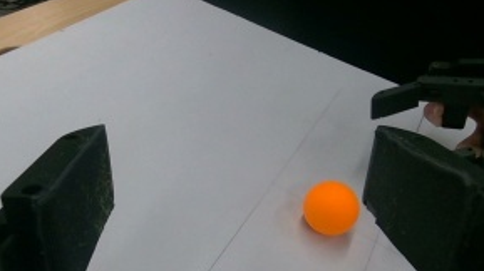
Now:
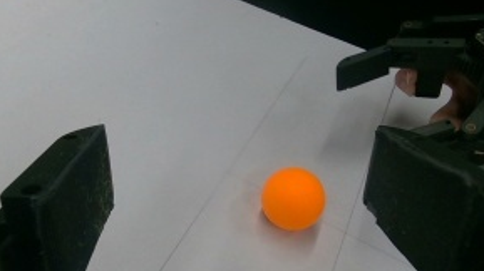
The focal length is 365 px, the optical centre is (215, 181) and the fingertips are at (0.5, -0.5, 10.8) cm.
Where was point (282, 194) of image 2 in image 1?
[321, 203]
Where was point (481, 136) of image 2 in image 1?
out of view
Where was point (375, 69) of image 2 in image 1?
[406, 102]
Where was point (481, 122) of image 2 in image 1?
out of view
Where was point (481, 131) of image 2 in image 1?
out of view
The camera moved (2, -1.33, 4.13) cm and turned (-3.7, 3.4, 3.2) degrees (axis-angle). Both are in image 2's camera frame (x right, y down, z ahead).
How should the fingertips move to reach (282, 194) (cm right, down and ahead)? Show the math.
Match in image 1: (321, 203)
Lens distortion: small
Corrected for the turn = (321, 203) rotated by (3.7, -3.4, -3.2) degrees = (298, 174)
Parallax in y = 174 - 194 = -20 px
Pixels from centre = 174 - 181 = -7 px
Depth = (focal length * move down - pixels from centre * move ahead) / parallax = (365 * (-1.33) - (-7) * 4.13) / (-20) = (-485.45 - (-28.91)) / (-20) = -456.54 / (-20) = 22.8 cm
Right of the camera = (x - centre x) * depth / focal length = (282 - 215) * 22.8 / 365 = 4.2 cm
Down from the camera = (y - centre y) * depth / focal length = (194 - 181) * 22.8 / 365 = 0.8 cm
Offset = (right, down, depth) - fingertips = (4.2, 0.8, 22.8) - (0.5, -0.5, 10.8) = (3.7, 1.3, 12.0) cm
Between the fingers? no
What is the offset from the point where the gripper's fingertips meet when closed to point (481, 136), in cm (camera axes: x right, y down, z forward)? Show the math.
Match in image 1: out of view, so can't triangulate
Depth by eye: about 21.7 cm
Right of the camera: about 16.0 cm
Down from the camera: about -2.7 cm
Offset = (right, down, depth) - fingertips = (16.0, -2.7, 21.7) - (0.5, -0.5, 10.8) = (15.5, -2.2, 10.9) cm
Between the fingers? no
